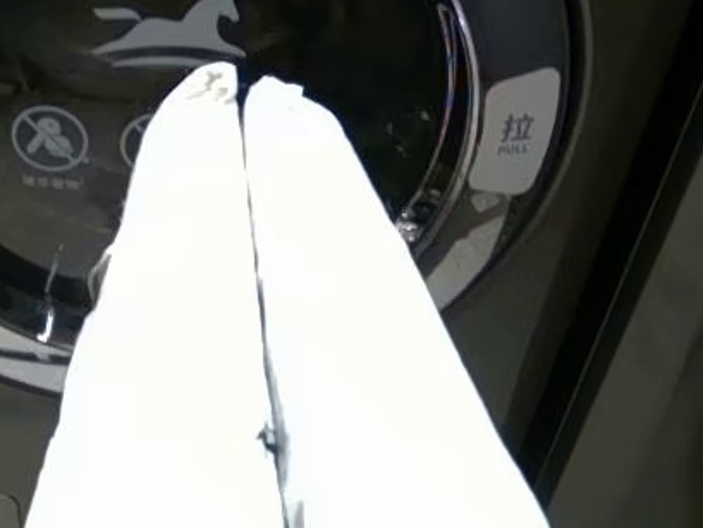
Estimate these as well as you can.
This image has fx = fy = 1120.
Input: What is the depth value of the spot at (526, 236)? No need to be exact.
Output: About 0.85 meters.
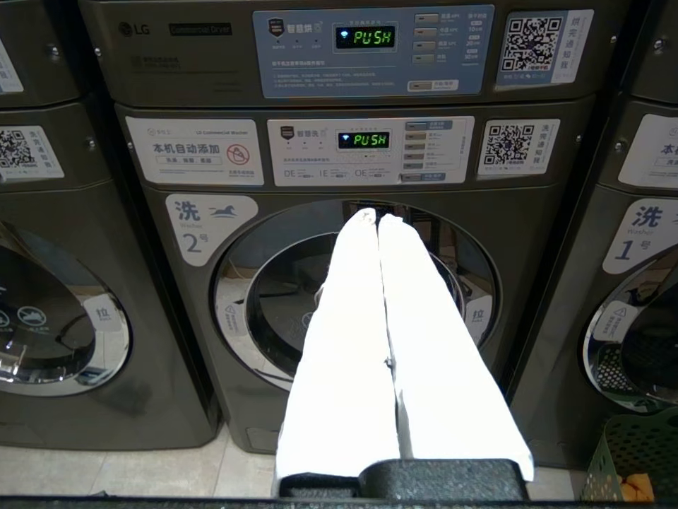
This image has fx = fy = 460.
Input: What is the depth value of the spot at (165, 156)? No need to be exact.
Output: About 0.68 meters.
